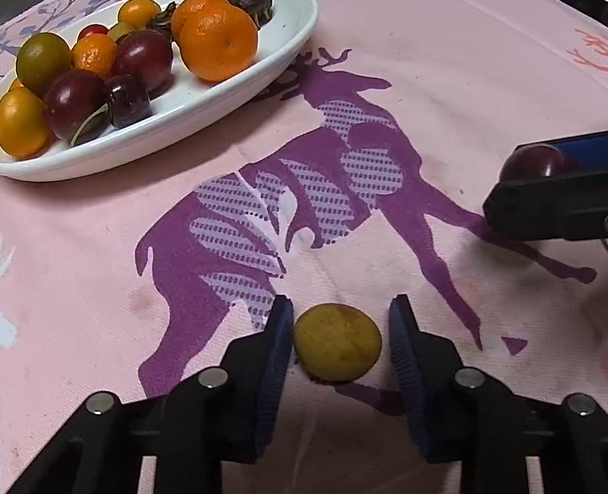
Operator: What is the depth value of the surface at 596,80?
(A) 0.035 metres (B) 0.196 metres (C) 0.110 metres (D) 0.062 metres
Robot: (B)
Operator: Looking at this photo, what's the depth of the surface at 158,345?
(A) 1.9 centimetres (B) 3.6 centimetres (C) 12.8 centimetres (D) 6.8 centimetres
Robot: (C)
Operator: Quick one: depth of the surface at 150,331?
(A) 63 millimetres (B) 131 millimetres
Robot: (B)
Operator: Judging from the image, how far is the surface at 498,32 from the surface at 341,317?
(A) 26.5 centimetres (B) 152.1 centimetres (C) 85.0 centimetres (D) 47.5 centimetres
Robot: (A)
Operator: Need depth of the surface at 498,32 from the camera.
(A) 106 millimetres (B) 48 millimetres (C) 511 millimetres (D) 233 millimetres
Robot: (D)
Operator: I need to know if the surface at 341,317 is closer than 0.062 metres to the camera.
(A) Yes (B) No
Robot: (B)
